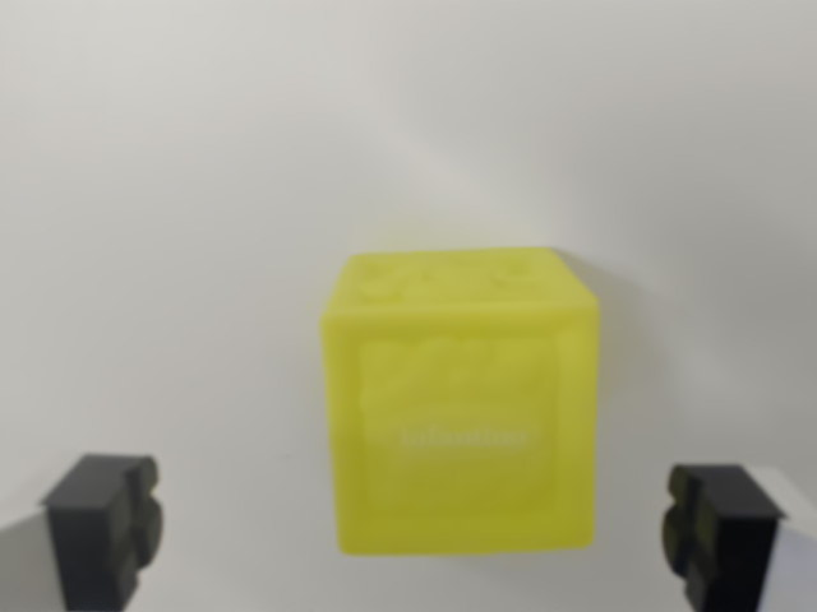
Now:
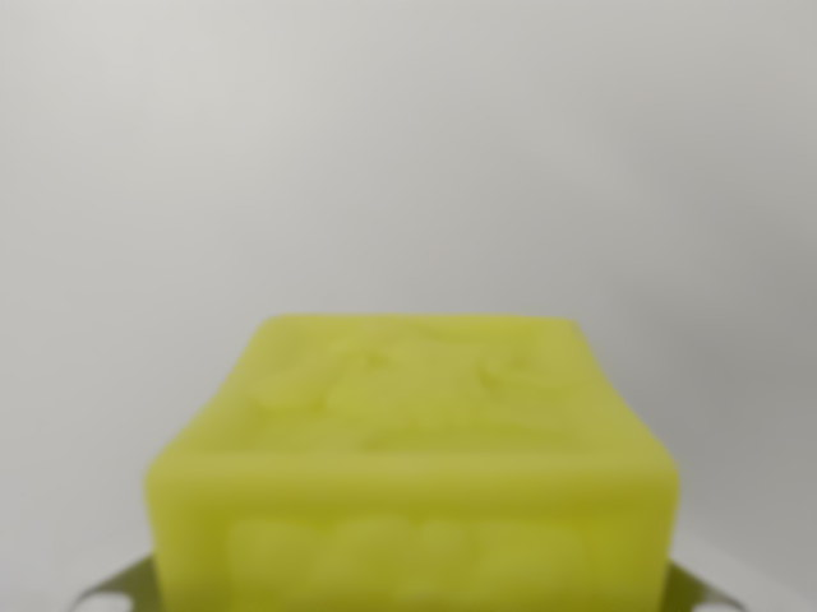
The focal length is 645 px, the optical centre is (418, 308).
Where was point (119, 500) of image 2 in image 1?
out of view
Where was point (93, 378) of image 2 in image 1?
out of view
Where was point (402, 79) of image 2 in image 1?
[417, 33]
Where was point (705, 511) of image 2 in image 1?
out of view
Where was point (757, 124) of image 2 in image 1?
out of view
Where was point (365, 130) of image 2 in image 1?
[346, 141]
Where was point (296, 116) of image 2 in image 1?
[206, 119]
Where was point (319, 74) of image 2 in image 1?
[247, 31]
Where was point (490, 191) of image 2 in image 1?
[597, 249]
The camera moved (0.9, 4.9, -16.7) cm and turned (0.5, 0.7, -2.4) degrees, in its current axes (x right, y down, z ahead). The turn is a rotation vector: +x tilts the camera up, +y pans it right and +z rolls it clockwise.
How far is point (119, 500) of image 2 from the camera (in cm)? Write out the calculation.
Match in image 1: out of view, so can't triangulate
Depth ≈ 39.1 cm
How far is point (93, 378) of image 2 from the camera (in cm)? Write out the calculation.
Match in image 1: out of view, so can't triangulate
Depth ≈ 36.9 cm
